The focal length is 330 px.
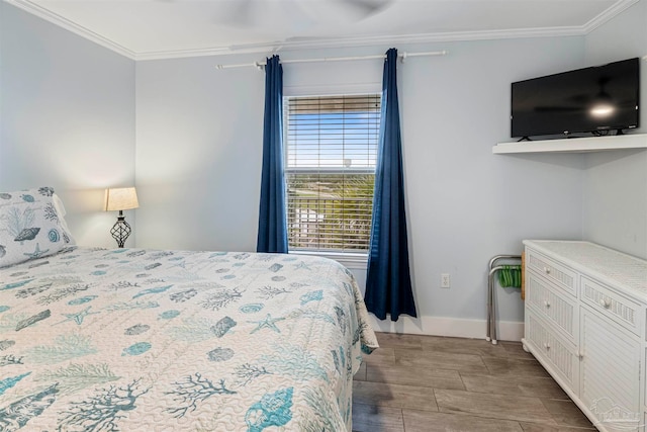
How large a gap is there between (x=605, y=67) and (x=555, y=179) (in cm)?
84

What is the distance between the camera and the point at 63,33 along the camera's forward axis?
2.55 metres

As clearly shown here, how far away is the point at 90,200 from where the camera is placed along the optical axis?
2852 millimetres

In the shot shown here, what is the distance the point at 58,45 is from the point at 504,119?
3532 millimetres

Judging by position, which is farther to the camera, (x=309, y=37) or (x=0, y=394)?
(x=309, y=37)

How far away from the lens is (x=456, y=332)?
2.86 meters

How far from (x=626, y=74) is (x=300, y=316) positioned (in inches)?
98.4

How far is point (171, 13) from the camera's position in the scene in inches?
95.8

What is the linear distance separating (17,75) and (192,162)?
4.35 ft

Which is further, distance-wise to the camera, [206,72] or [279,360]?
[206,72]

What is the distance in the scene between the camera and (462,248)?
9.29ft

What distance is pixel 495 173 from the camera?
2.74 m

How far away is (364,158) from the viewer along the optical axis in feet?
9.82

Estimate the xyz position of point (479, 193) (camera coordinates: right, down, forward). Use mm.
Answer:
(1307, -186, 2779)

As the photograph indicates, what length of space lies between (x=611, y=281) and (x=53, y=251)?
10.0ft

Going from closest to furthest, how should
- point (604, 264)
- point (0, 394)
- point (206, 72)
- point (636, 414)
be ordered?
point (0, 394) < point (636, 414) < point (604, 264) < point (206, 72)

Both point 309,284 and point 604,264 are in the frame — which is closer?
point 309,284

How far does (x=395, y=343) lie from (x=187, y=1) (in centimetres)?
298

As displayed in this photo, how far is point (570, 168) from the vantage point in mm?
2637

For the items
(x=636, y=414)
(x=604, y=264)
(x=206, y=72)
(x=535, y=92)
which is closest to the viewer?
(x=636, y=414)

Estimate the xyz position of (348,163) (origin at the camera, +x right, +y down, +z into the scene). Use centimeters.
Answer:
(23, -48, 302)

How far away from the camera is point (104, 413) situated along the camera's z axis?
27.1 inches

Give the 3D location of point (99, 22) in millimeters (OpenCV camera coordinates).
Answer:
(-1748, -1507, 2592)
